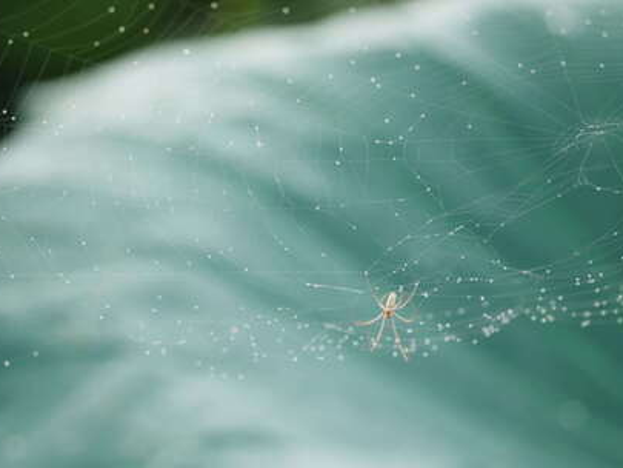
Prompt: Distance of the spider near (389, 316) from the lens?
Response: Somewhere near 15.1 inches.

Prompt: Distance of point (305, 339) from the lens?
Response: Somewhere near 14.8 inches.

Prompt: Distance of point (163, 114) from the lens?
Response: Somewhere near 16.2 inches.

